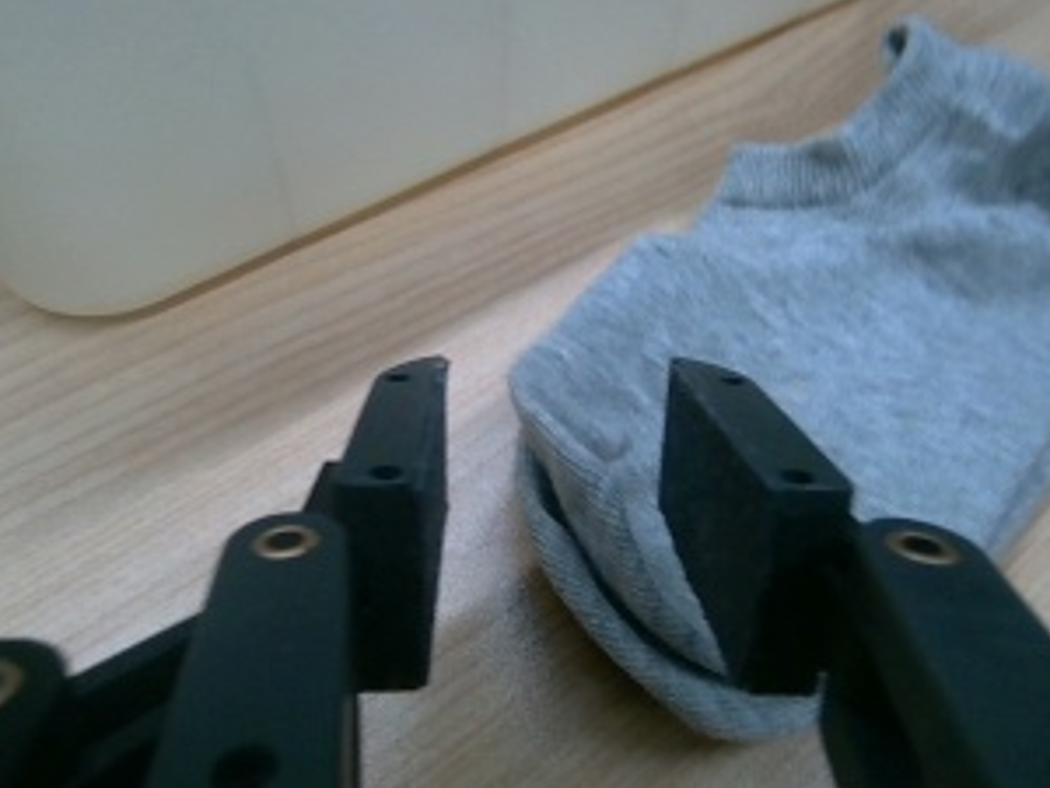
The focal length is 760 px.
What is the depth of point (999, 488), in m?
0.110
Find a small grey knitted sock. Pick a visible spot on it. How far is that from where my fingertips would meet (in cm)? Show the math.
Where the fingertips would meet: pixel (551, 392), depth: about 11.2 cm
Small grey knitted sock: pixel (901, 271), depth: about 14.7 cm
Ahead = object depth - fingertip depth = 14.7 - 11.2 = 3.5 cm
Right of the fingertips: about 7.1 cm
Down from the fingertips: about -2.3 cm
Total distance = sqrt(ahead^2 + right^2 + down^2) = sqrt(3.5^2 + 7.1^2 + (-2.3)^2) = 8.2 cm
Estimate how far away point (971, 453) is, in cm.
11.4
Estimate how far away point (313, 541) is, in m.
0.070
